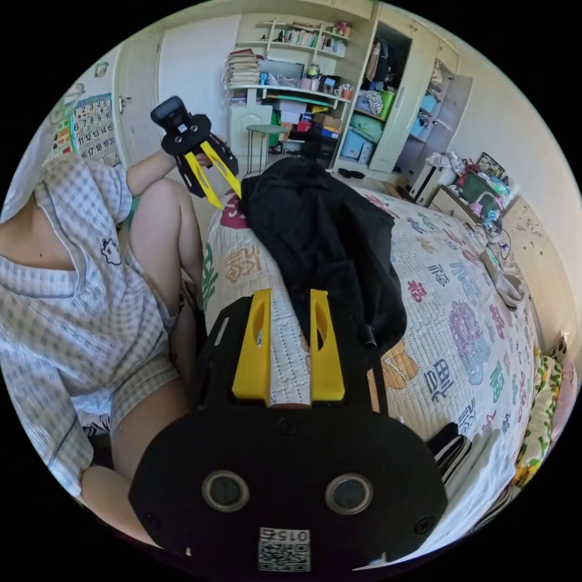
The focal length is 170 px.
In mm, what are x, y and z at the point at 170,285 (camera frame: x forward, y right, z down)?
(433, -360, -29)

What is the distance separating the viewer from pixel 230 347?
76 mm

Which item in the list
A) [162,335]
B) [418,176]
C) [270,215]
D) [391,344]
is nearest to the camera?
[391,344]

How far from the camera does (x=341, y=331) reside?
84mm

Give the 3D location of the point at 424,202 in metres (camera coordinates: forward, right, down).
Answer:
(1.377, 1.458, -1.019)

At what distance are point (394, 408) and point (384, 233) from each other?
294 mm

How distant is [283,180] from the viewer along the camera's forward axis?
0.301 metres

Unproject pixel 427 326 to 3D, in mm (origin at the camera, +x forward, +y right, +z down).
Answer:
(252, 250, 56)

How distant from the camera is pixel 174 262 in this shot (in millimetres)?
432

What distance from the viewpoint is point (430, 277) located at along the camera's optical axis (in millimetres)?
312

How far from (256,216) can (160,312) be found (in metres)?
0.379

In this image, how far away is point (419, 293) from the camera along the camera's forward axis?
0.939 ft

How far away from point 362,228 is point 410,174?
2828 millimetres

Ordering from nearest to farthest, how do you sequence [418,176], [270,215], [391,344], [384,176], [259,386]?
1. [259,386]
2. [391,344]
3. [270,215]
4. [418,176]
5. [384,176]

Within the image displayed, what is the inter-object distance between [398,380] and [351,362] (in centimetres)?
20.9

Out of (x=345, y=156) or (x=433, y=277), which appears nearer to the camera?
(x=433, y=277)

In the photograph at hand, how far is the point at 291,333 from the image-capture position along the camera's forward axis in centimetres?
21.2

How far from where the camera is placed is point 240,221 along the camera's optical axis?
0.971ft

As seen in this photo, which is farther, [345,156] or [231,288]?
[345,156]

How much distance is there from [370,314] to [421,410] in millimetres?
177

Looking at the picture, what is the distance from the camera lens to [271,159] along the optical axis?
5.546 feet

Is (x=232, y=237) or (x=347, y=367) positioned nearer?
(x=347, y=367)

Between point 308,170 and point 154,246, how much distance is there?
0.421m
